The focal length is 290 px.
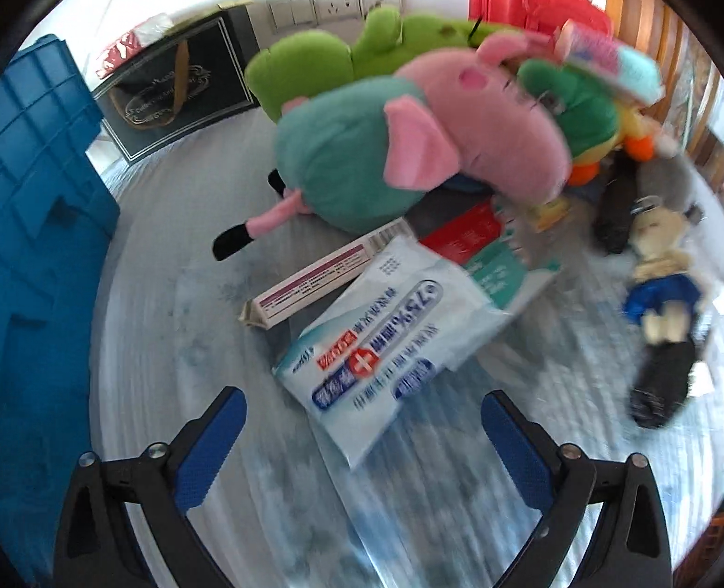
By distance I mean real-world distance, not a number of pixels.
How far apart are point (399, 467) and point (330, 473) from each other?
4.0 centimetres

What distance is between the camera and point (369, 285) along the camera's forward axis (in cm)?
15.1

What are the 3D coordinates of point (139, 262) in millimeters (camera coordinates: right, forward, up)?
(-238, 240, 36)

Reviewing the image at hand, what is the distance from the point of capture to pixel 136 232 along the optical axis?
26.7 cm

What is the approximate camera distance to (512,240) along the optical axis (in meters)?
0.18

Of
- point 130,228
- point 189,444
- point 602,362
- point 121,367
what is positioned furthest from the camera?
point 130,228

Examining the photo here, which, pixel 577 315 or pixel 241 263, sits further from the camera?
pixel 241 263

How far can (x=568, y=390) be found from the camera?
14.7 cm

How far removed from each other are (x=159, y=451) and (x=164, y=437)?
0.14 metres

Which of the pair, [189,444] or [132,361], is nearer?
[189,444]

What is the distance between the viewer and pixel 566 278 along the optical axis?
18.3 centimetres

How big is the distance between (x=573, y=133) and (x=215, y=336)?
29.2 centimetres

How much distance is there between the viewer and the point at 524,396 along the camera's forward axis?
0.15 m

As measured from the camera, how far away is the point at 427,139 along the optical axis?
136 mm

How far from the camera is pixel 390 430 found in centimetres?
15.3

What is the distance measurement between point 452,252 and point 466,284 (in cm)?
4.8

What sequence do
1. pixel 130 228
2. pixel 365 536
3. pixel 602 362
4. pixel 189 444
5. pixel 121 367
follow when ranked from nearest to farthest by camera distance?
pixel 189 444
pixel 365 536
pixel 602 362
pixel 121 367
pixel 130 228

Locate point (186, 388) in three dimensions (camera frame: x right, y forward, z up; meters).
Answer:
(-0.128, 0.174, -0.068)

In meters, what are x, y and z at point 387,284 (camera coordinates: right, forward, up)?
(0.013, 0.148, 0.005)

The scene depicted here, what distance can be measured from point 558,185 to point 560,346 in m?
0.11

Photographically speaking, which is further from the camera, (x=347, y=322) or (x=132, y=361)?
(x=132, y=361)

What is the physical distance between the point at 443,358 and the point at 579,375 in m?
0.12

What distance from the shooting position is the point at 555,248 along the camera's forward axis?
0.19m
